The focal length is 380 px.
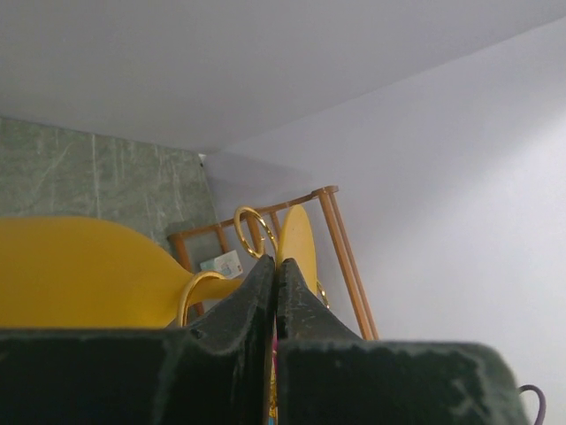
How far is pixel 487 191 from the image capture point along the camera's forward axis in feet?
2.607

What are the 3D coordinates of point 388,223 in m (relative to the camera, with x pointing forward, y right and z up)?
(0.859, 0.240, -0.025)

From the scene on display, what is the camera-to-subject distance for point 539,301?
2.545 ft

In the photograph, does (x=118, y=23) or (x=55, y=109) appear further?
(x=55, y=109)

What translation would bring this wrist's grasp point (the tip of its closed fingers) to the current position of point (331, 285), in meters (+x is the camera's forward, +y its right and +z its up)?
(0.752, 0.116, -0.154)

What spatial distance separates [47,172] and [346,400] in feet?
1.921

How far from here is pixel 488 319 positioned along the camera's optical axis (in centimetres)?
80.7

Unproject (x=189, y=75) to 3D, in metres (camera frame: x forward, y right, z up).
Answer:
(0.542, -0.131, 0.192)

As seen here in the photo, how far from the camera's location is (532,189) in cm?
76.9

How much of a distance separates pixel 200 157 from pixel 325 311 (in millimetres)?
917

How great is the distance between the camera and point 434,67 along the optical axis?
2.665ft

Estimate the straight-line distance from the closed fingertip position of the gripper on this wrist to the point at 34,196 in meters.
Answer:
0.464

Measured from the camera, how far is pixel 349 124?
2.859ft

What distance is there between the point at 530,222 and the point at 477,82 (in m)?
0.313

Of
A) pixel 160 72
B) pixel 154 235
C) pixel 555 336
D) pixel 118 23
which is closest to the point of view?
pixel 118 23

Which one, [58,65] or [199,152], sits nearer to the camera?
[58,65]

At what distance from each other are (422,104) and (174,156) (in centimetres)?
54.8

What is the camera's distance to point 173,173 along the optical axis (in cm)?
80.3

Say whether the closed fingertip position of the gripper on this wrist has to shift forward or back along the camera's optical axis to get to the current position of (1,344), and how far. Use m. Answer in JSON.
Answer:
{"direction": "back", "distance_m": 0.115}

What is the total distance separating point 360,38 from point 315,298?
57.5 centimetres

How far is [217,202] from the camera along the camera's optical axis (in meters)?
0.971

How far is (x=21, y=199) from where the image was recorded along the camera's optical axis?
0.471 metres

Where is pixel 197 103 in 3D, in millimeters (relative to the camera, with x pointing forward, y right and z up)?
(642, -142, 182)

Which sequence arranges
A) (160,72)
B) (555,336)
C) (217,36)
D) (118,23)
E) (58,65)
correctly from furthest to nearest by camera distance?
(555,336) → (160,72) → (217,36) → (58,65) → (118,23)

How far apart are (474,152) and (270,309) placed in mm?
827

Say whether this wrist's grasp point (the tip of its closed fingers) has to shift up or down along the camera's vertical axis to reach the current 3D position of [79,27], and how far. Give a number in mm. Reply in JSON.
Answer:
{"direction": "up", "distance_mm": 199}

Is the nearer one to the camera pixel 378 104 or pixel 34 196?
pixel 34 196
